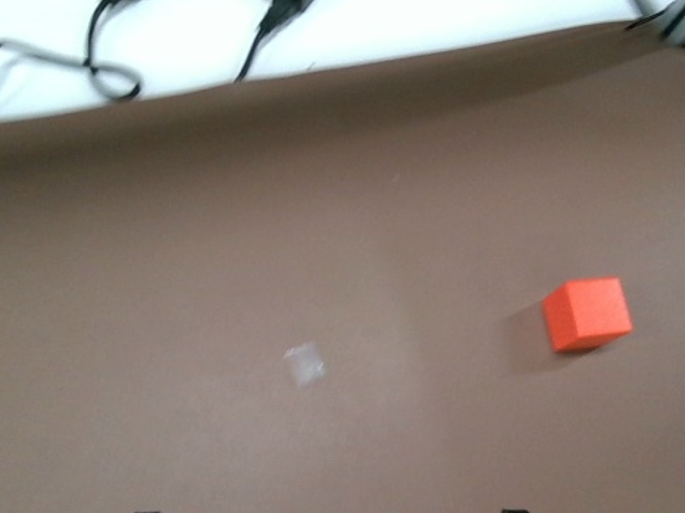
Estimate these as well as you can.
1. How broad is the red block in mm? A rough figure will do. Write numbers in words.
Sixty-six millimetres
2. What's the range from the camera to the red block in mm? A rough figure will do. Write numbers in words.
Four hundred seventy-one millimetres
